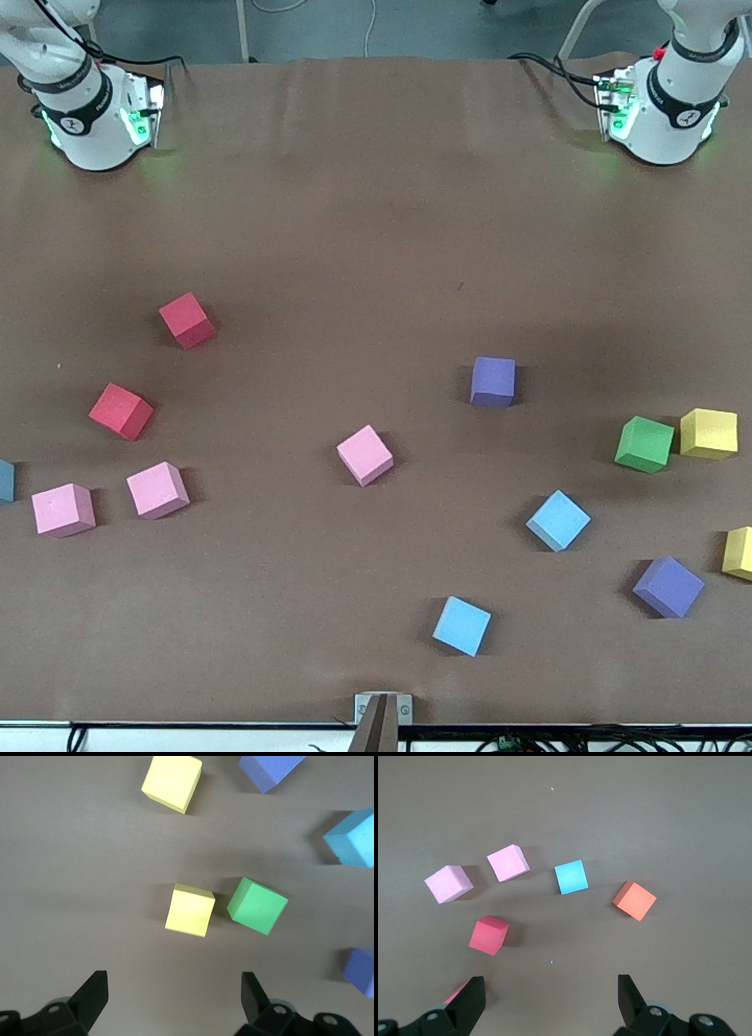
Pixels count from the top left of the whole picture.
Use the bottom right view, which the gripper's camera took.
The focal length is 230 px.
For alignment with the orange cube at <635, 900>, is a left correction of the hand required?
No
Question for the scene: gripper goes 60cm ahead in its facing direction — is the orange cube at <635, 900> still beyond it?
No
